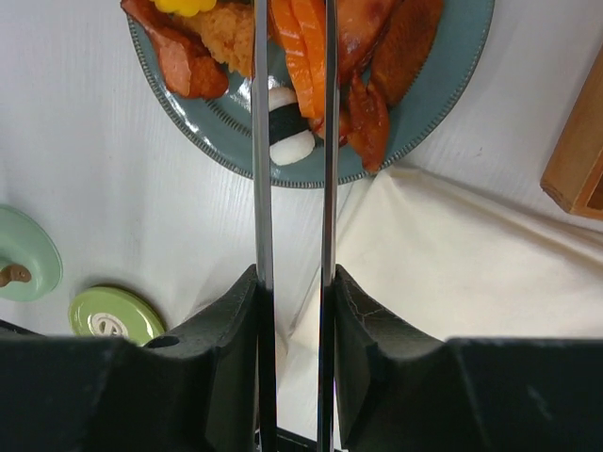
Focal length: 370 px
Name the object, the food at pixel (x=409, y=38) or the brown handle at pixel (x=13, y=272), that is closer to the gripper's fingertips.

The food

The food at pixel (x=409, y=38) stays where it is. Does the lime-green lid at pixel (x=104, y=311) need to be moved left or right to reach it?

Right

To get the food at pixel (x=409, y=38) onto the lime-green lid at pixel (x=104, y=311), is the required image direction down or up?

Down

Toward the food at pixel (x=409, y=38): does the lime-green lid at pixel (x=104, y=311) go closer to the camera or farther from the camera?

Closer

